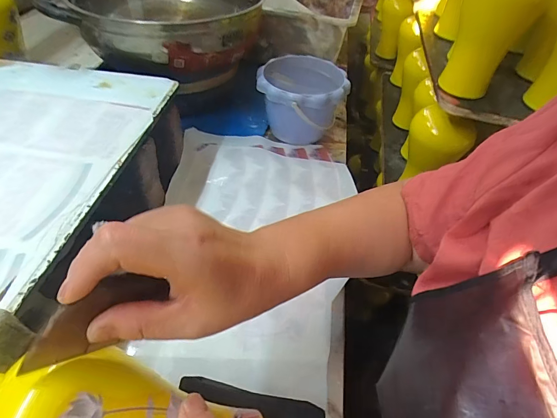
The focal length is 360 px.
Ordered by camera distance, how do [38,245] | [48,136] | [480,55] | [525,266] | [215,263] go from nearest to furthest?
[215,263], [525,266], [38,245], [48,136], [480,55]

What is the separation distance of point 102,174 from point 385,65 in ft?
3.870

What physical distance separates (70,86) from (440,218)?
1.695 ft

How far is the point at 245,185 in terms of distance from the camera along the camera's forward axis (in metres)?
0.593

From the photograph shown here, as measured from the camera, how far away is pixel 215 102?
72.8 centimetres

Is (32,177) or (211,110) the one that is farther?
(211,110)

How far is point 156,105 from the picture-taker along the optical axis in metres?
0.491

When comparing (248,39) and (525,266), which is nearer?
(525,266)

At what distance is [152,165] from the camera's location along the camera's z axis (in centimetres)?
47.8

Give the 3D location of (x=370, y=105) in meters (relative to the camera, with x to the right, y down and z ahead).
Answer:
(0.382, -0.428, 1.478)

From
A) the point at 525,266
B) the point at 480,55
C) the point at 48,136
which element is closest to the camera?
the point at 525,266

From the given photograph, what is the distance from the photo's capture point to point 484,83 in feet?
1.673

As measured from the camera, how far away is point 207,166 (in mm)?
620

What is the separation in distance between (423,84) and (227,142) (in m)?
0.409

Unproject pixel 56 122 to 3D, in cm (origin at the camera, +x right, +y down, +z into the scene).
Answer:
(-27.8, -10.9, 45.1)

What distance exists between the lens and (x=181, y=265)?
191mm

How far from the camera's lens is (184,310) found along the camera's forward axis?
0.212 m

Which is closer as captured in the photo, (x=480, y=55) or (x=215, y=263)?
(x=215, y=263)

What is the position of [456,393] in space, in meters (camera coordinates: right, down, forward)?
(0.108, 0.111, 0.215)

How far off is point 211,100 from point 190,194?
0.241 metres

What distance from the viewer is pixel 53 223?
1.125 feet

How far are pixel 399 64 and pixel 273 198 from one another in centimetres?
70.8

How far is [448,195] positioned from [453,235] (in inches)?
1.53
